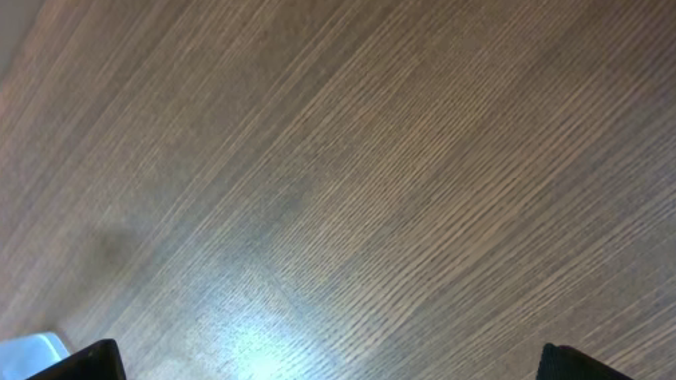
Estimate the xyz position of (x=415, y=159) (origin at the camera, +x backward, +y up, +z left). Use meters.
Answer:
(-0.257, 0.018, -0.046)

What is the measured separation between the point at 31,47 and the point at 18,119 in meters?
0.063

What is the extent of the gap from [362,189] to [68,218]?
25.5cm

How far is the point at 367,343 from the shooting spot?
0.879 ft

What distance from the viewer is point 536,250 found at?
23.4 cm

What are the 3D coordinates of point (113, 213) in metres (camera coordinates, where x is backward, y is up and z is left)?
(-0.341, -0.019, 0.177)

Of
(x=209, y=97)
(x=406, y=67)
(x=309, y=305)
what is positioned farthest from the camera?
(x=209, y=97)

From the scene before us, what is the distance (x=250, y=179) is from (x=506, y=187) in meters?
0.163

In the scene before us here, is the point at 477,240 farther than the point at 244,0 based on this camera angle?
No

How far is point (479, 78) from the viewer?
0.799 ft

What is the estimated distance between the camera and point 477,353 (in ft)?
0.803

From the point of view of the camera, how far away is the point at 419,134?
0.256 meters

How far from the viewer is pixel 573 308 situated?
22.7 cm

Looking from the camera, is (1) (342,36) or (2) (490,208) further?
(1) (342,36)

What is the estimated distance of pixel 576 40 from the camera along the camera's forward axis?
22.7cm

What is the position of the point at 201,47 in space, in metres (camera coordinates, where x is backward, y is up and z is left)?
(-0.310, 0.100, 0.096)

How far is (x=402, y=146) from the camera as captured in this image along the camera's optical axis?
0.259 metres

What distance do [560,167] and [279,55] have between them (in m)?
0.184

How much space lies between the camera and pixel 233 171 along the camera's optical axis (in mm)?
301

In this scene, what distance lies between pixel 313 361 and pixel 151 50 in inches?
9.94

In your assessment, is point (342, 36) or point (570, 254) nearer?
point (570, 254)

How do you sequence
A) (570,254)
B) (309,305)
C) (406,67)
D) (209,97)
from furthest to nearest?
(209,97), (309,305), (406,67), (570,254)

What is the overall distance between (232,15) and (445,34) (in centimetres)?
14.6
